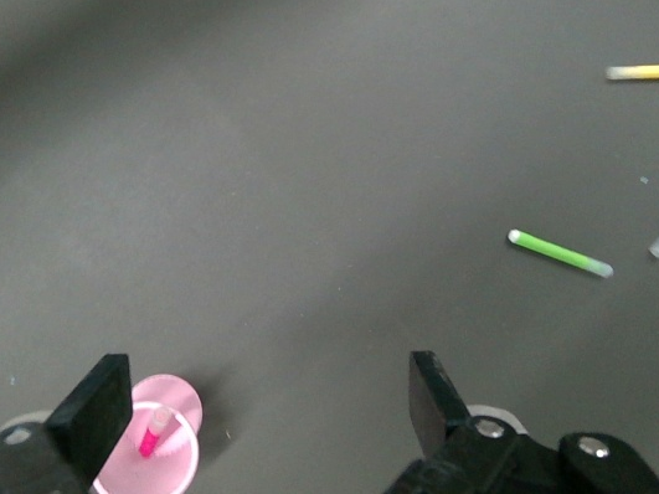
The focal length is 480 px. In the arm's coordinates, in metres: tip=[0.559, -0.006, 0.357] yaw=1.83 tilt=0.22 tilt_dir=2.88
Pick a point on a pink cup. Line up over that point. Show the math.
Pink cup: at (168, 461)
Where the gripper would land: (256, 293)
Gap right in the picture ≈ -0.087 m
Gap up in the picture ≈ -0.155 m
Picture right, in the arm's axes = (cos(yaw), sin(yaw)) = (cos(1.83), sin(1.83)) = (-0.256, 0.967)
Picture up, in the arm's axes = (-sin(yaw), cos(yaw)) = (-0.967, -0.256)
Move = gap right × picture right + gap up × picture up = -0.087 × (-0.256, 0.967) + (-0.155) × (-0.967, -0.256) = (0.172, -0.044) m
New position = tip + move = (0.559, -0.006) + (0.172, -0.044) = (0.731, -0.050) m
Length of the move = √(0.172² + (-0.044)²) = 0.178 m
Lined up already (within 0.02 m)? 0.178 ≥ 0.02, so no
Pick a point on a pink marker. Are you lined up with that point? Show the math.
Pink marker: at (154, 436)
Where the gripper would land: (256, 293)
Gap right in the picture ≈ -0.102 m
Gap up in the picture ≈ -0.136 m
Picture right, in the arm's axes = (cos(yaw), sin(yaw)) = (cos(1.83), sin(1.83)) = (-0.256, 0.967)
Picture up, in the arm's axes = (-sin(yaw), cos(yaw)) = (-0.967, -0.256)
Move = gap right × picture right + gap up × picture up = -0.102 × (-0.256, 0.967) + (-0.136) × (-0.967, -0.256) = (0.158, -0.064) m
New position = tip + move = (0.559, -0.006) + (0.158, -0.064) = (0.717, -0.070) m
Length of the move = √(0.158² + (-0.064)²) = 0.170 m
Lined up (within 0.02 m)? 0.170 ≥ 0.02, so no
